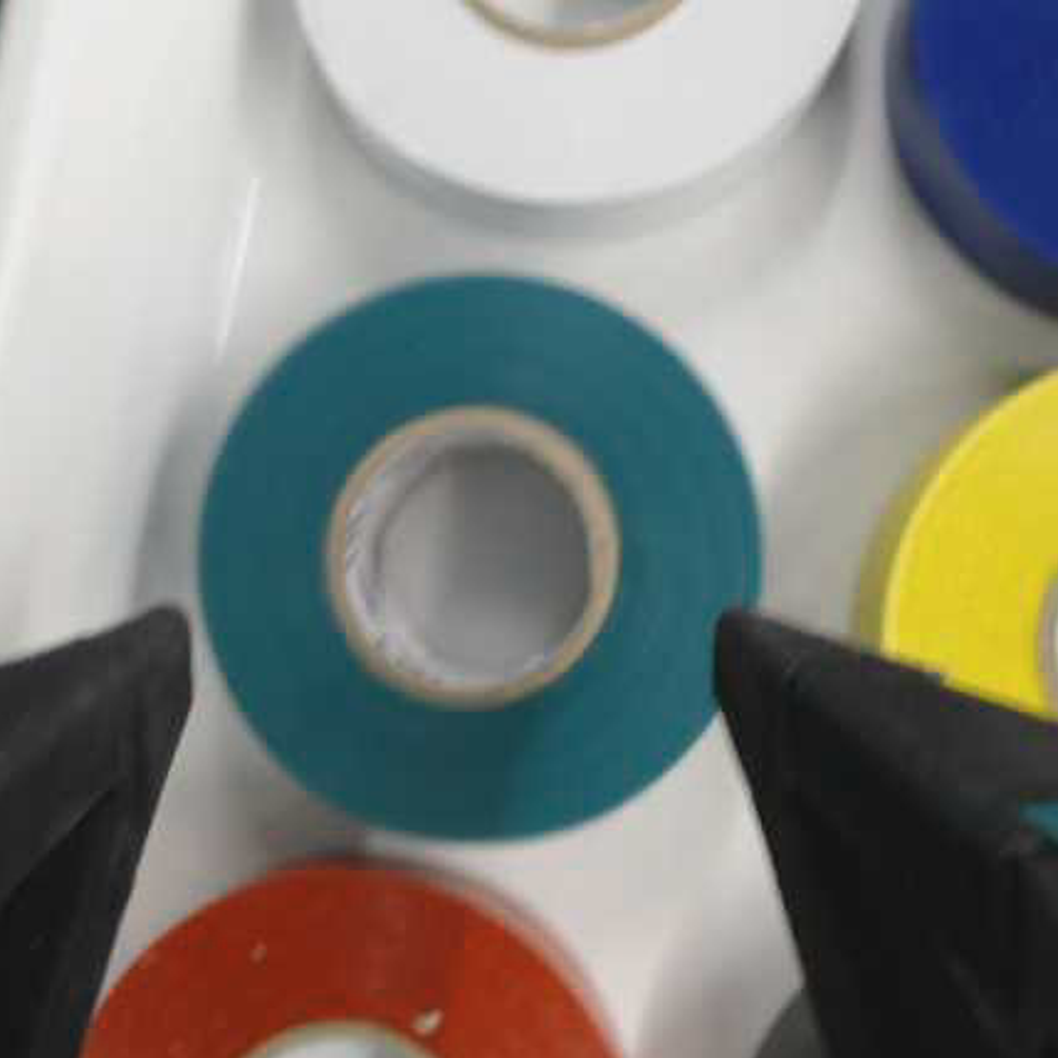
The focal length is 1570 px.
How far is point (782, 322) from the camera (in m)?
0.222
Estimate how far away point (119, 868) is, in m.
0.140
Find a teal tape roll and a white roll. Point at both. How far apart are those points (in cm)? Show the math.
Teal tape roll: pixel (532, 765), depth ≈ 19.6 cm
White roll: pixel (636, 110), depth ≈ 21.4 cm
Difference across the image ≈ 8.9 cm
Depth difference = 21.4 - 19.6 = 1.8 cm
Straight-line distance = sqrt(difference across the image^2 + depth difference^2) = sqrt(8.9^2 + 1.8^2) = 9.1 cm
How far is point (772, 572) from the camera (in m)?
0.220
